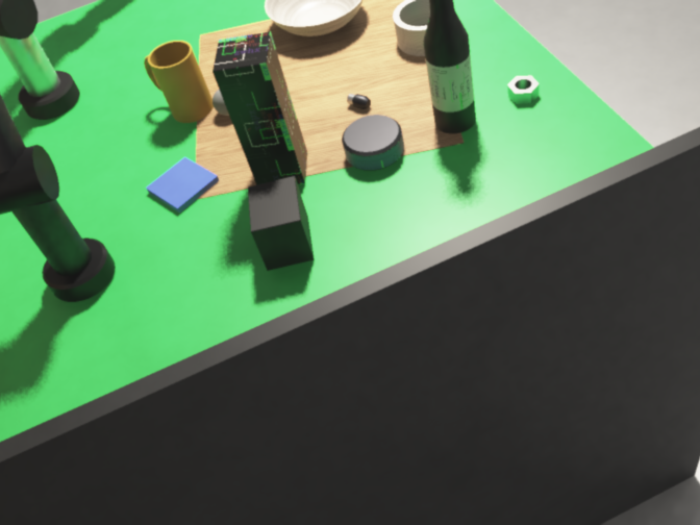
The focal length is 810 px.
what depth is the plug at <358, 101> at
1.197 m
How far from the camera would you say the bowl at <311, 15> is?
1.394 m
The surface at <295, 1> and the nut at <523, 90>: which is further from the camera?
the surface at <295, 1>
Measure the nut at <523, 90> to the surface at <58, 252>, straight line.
0.664 m
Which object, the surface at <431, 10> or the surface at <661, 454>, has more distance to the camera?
the surface at <661, 454>
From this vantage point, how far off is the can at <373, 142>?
1.105 m
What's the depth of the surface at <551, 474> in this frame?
1.139 m
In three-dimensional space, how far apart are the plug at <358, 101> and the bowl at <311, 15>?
0.284 m
